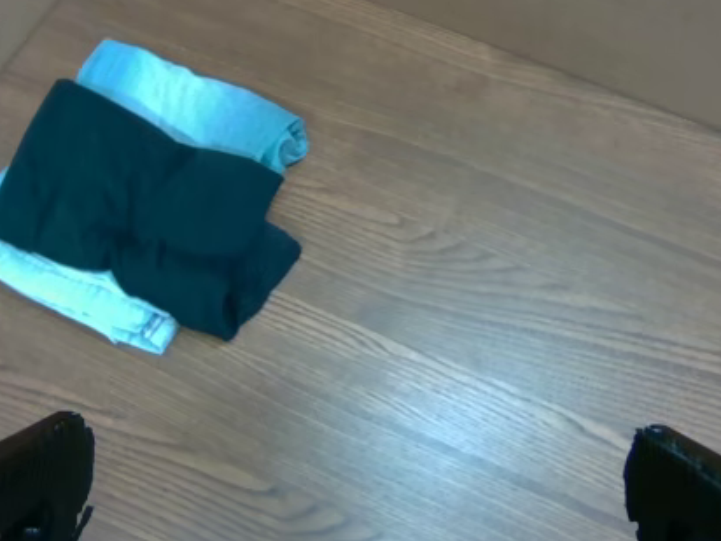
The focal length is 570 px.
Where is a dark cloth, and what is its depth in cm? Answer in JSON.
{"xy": [126, 202], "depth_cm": 52.3}
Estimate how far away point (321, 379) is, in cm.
53.4
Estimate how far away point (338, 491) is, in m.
0.502
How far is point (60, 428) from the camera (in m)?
0.087
